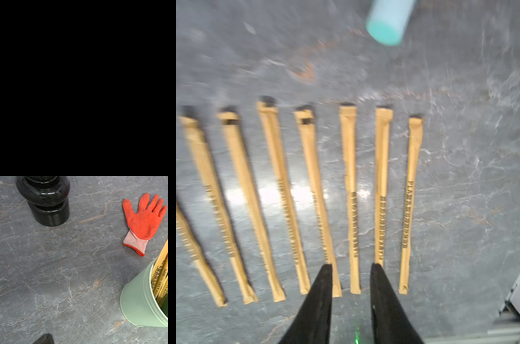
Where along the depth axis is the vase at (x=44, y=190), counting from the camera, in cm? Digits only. 30.2
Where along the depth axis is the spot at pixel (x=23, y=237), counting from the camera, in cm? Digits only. 37.5
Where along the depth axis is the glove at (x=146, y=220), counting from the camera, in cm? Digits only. 39.3
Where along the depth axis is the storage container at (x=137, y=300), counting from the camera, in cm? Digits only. 21.0
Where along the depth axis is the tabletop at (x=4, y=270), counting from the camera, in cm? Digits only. 34.4
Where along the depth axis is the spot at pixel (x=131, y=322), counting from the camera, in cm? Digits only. 29.3
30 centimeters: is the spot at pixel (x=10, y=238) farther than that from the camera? Yep.
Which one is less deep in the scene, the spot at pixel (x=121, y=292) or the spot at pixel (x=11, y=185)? spot at pixel (x=121, y=292)
